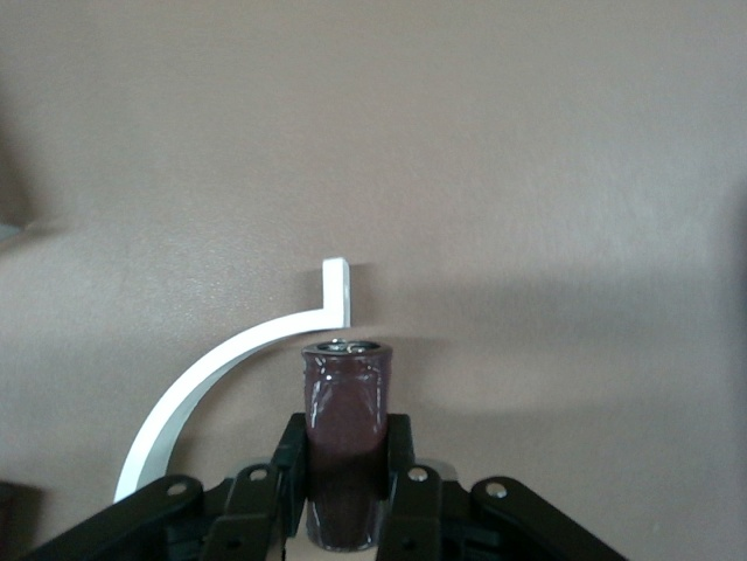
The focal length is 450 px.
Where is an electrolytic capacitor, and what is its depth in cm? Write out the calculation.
Pixel: (343, 392)
Endpoints: (308, 445), (385, 445)
Apparent span = 385 - 308 = 77 px
True span: about 2.4 cm
Distance from the camera = focal length * true span / apparent span = 450 * 2.4 / 77 = 14.0 cm
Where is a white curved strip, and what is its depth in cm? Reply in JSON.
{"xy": [222, 373], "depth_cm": 17.3}
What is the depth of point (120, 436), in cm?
18.3
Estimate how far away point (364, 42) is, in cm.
18.7
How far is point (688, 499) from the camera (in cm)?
18.3
